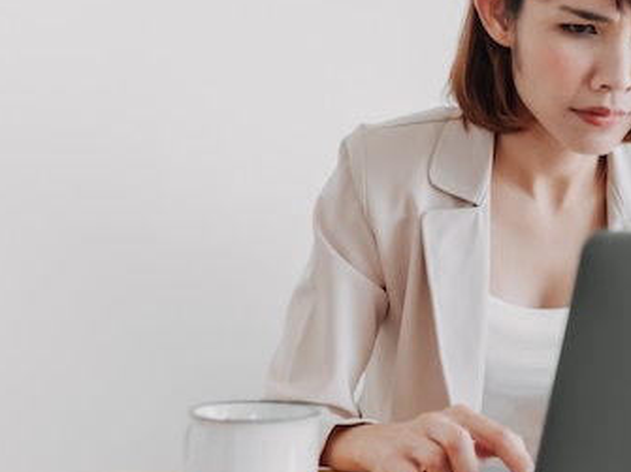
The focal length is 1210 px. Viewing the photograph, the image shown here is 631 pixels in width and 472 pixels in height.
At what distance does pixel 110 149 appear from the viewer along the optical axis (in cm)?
208

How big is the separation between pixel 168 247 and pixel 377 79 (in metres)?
0.48

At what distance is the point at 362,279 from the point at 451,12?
76cm

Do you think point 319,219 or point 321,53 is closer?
point 319,219

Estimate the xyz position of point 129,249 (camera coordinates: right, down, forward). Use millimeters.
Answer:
(-322, 23, 2107)

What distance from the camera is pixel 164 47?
6.83 feet

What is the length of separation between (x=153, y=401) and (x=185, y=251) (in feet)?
0.89

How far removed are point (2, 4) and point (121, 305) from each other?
54 cm

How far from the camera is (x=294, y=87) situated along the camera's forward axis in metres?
2.13

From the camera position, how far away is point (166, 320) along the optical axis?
2.14m

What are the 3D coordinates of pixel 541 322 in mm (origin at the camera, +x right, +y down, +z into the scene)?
(311, 119, 1658)

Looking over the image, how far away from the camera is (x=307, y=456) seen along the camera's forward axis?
884 millimetres

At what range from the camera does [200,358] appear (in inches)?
84.7

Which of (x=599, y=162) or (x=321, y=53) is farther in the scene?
(x=321, y=53)

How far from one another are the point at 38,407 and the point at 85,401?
8 centimetres

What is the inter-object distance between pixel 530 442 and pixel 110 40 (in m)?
0.98

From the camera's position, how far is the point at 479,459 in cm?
112

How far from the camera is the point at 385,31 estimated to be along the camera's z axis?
7.10 feet

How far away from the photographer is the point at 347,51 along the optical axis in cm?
215

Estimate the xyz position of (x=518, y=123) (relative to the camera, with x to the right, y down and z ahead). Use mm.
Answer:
(289, -161, 1709)

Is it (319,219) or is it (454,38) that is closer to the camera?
(319,219)
